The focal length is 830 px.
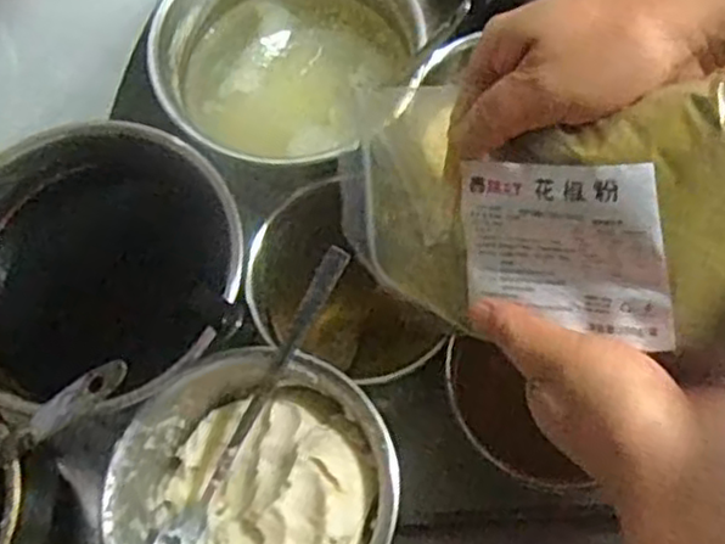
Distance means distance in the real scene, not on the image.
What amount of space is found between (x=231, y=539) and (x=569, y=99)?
0.923 ft

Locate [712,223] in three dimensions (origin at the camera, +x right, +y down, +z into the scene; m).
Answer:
(0.136, -0.019, 0.312)

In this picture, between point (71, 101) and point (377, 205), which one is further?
point (71, 101)

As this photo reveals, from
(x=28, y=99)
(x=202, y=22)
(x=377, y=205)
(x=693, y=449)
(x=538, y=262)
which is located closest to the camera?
(x=693, y=449)

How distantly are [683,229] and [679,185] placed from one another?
0.058 ft

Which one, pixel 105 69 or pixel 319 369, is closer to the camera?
pixel 319 369

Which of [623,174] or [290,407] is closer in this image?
[623,174]

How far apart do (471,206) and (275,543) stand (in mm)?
194

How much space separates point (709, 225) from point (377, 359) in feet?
0.853

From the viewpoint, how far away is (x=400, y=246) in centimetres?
40.3

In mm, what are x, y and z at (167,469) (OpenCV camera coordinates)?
(-107, 108, 485)

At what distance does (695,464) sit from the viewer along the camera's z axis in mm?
304

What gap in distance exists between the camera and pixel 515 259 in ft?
1.229

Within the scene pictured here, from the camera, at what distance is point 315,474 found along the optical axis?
1.438 ft

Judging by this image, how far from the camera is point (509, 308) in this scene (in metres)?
0.366

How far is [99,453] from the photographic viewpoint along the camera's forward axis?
535 mm

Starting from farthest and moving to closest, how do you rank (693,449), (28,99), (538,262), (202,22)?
(202,22)
(28,99)
(538,262)
(693,449)

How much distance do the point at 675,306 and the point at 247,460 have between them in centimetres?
24.9

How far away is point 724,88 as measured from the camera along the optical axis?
0.978 ft

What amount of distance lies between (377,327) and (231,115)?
0.163 metres

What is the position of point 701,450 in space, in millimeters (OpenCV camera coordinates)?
(126, 67, 307)

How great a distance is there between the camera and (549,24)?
12.67 inches

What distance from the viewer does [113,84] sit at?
49.6 centimetres
